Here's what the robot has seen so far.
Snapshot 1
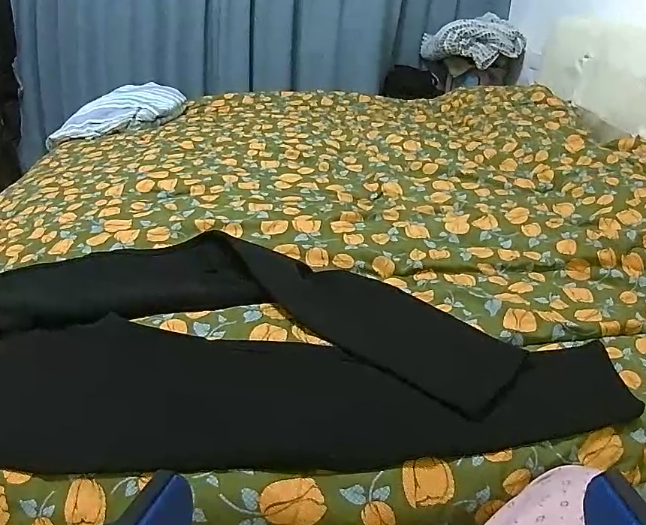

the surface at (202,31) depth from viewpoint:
249 cm
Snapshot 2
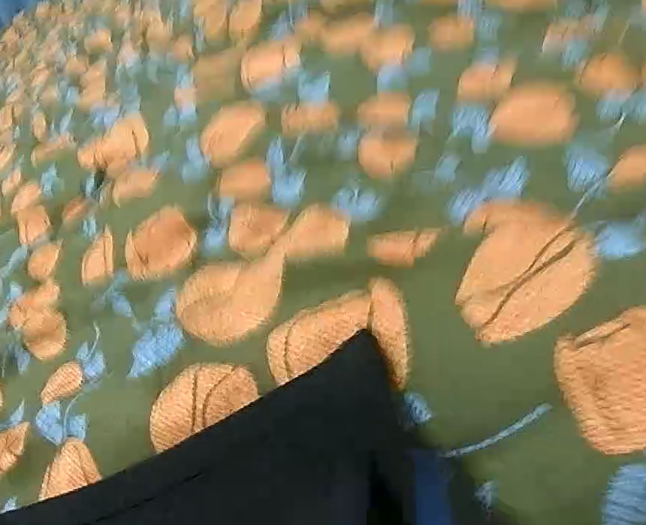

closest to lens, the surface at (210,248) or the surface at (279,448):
the surface at (279,448)
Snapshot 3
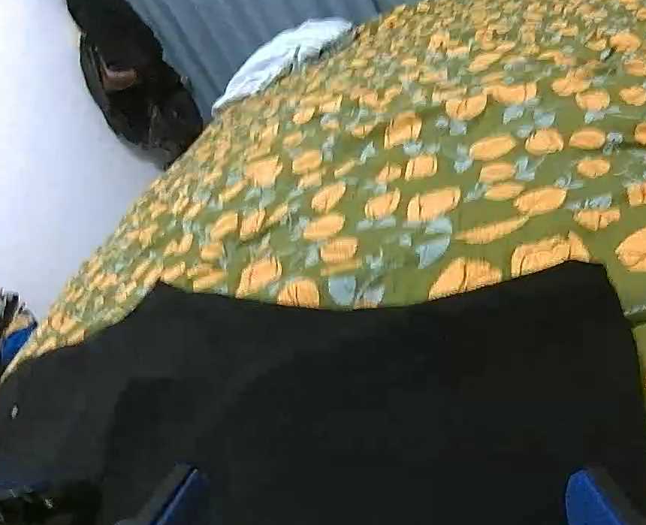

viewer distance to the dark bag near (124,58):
193 cm
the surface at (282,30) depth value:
215 cm
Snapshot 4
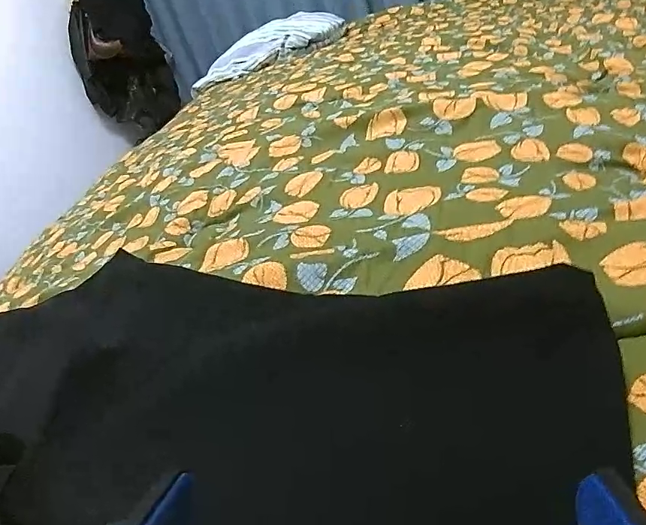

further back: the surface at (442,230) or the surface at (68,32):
the surface at (68,32)
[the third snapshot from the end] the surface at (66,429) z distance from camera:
18 cm
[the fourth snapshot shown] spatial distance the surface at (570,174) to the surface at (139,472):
35 cm
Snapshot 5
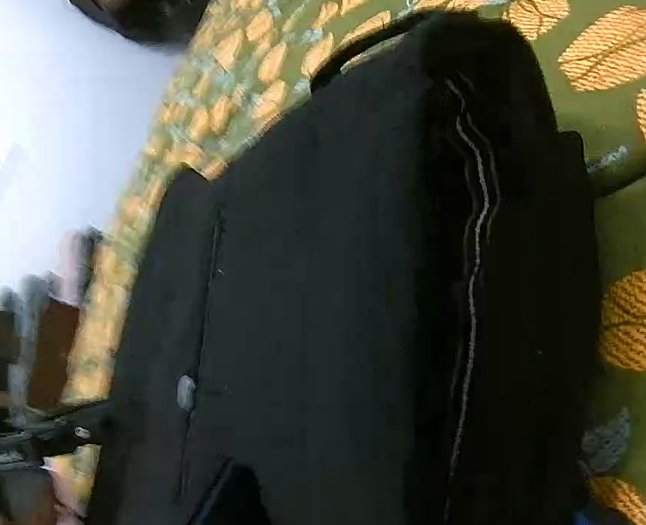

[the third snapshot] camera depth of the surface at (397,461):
16 cm
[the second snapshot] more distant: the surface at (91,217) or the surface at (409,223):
the surface at (91,217)
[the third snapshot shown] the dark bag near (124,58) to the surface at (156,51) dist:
19 cm
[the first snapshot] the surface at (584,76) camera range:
160 cm
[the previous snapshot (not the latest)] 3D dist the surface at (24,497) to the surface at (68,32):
238 cm
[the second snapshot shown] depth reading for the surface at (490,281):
14 cm
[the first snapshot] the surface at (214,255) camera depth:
74 cm
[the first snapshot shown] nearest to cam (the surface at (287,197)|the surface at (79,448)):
the surface at (79,448)
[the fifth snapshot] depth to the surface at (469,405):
7 cm
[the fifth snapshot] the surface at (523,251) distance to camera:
8 cm
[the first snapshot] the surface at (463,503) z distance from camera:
43 cm
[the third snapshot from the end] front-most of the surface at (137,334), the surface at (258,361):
the surface at (258,361)
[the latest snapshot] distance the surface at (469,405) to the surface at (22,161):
215 cm
